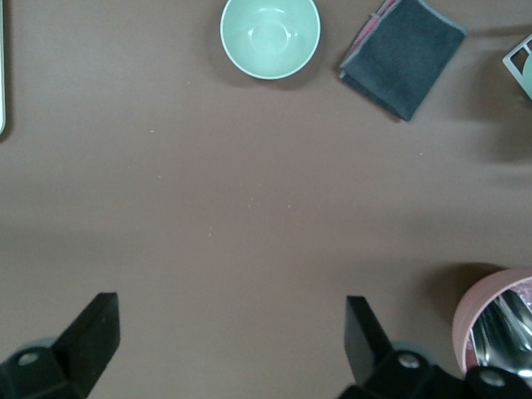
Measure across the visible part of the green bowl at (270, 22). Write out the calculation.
Actual size ≈ 12.1 cm
Edge pixels: (220, 28), (320, 28)
Size in pixels = 320 - 220 = 100 px
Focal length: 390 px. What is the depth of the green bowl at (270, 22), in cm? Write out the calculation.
Depth = focal length * actual size / size in pixels = 390 * 12.1 / 100 = 47.2 cm
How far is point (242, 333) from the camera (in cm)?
56.5
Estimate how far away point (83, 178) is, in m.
0.54
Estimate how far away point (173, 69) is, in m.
0.52
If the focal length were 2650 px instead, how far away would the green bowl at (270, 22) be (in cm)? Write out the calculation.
Depth = focal length * actual size / size in pixels = 2650 * 12.1 / 100 = 320.6 cm
